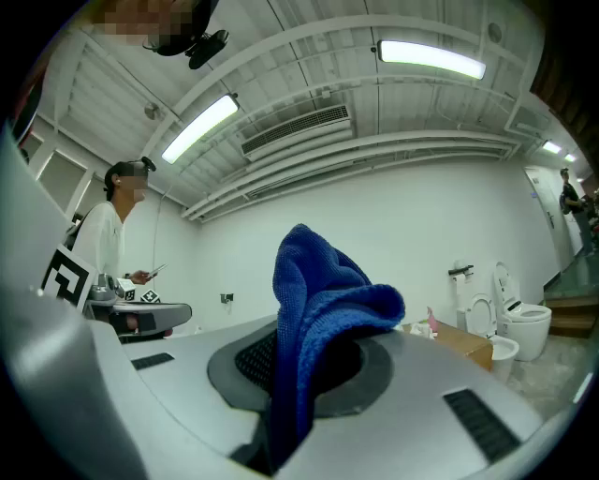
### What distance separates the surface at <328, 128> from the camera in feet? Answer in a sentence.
The z-distance from the camera to the surface at <328, 128> is 4.6 feet.

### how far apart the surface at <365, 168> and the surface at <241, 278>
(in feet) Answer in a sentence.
The surface at <365, 168> and the surface at <241, 278> are 8.0 feet apart.

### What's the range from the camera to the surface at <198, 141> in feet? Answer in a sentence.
The estimated depth of the surface at <198, 141> from the camera is 4.5 feet.

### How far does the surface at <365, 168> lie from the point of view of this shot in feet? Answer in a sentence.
The estimated depth of the surface at <365, 168> from the camera is 5.8 feet.

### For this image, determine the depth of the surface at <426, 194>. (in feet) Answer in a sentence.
From where the picture was taken, the surface at <426, 194> is about 4.8 feet away.

